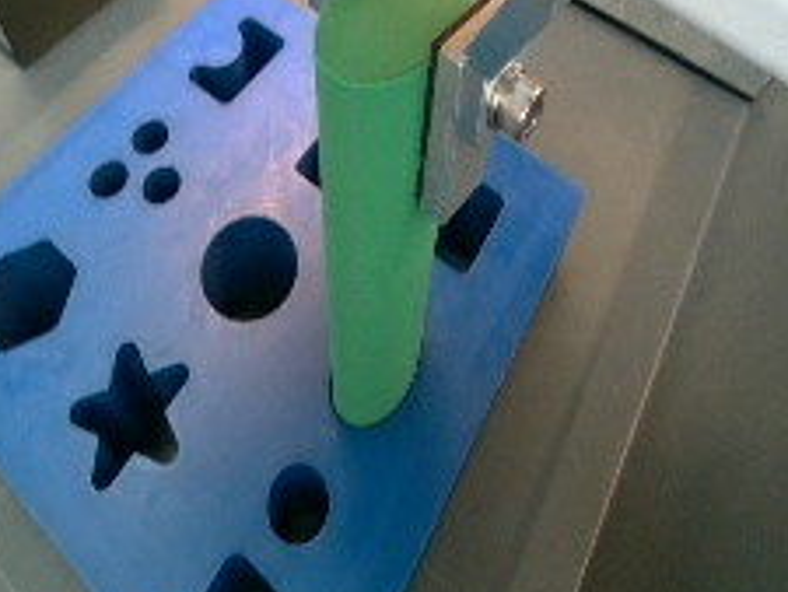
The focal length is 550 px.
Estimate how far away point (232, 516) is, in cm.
19.9
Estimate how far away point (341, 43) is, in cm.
11.9
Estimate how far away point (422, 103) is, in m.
0.122
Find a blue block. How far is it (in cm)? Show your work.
Pixel: (148, 376)
Endpoints: (2, 200), (451, 486)
Apparent size = √((451 - 2)² + (486 - 200)²) = 532 px
Physical size ≈ 22.7 cm
Distance from the camera = focal length · physical size / apparent size = 550 · 22.7 / 532 = 23.5 cm
